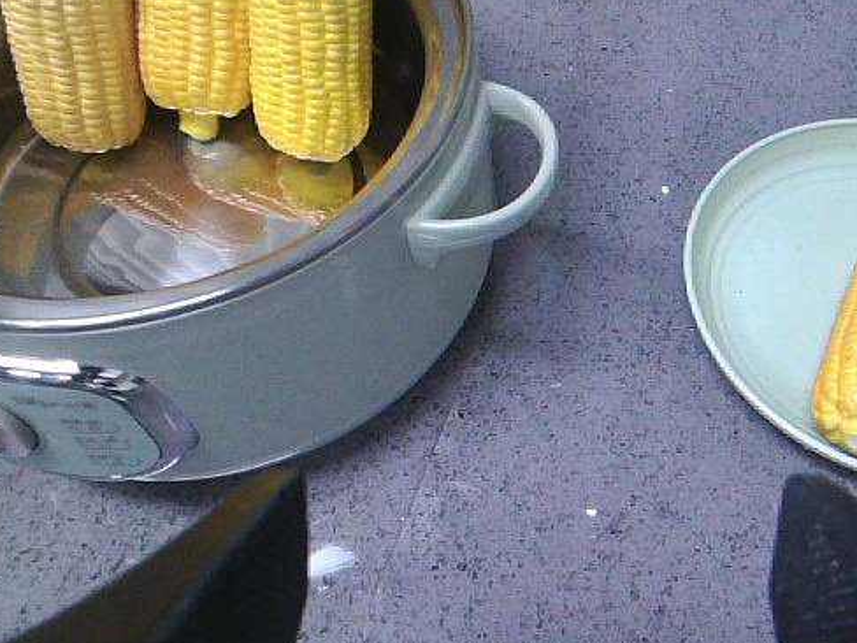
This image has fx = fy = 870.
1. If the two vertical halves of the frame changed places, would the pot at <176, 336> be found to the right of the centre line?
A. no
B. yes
B
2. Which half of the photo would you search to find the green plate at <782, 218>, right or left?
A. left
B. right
B
